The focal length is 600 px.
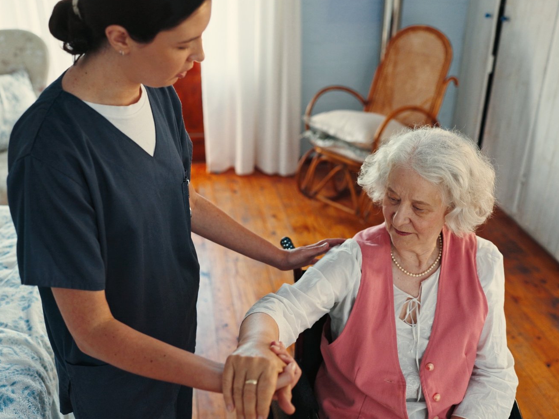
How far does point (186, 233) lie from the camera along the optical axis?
1.20m

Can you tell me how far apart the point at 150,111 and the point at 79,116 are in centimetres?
18

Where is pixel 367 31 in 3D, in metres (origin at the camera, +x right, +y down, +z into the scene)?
(0.62, -1.25, 4.23)

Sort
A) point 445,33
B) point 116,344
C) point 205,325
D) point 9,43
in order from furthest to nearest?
1. point 445,33
2. point 9,43
3. point 205,325
4. point 116,344

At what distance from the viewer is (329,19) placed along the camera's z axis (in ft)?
13.7

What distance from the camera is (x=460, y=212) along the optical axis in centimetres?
138

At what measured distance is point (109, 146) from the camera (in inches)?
39.7

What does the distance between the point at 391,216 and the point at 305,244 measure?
6.39ft

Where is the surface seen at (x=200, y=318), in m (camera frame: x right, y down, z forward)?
(-0.36, 0.49, 2.70)

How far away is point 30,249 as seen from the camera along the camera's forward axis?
90cm

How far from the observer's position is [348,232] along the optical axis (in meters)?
3.45

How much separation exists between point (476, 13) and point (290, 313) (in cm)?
340

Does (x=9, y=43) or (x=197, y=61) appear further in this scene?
(x=9, y=43)

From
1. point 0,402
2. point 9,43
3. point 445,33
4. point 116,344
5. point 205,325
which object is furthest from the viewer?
point 445,33

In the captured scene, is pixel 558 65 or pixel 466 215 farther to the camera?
pixel 558 65

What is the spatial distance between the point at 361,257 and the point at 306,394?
0.33 m

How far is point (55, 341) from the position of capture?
3.78 feet

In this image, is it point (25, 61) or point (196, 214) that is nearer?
point (196, 214)

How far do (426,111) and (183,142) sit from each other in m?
2.42

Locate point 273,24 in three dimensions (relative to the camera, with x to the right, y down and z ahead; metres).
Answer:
(-0.04, -1.23, 3.97)

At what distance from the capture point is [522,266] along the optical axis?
3.18 m

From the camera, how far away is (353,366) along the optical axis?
136cm

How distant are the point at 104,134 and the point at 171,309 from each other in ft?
1.35
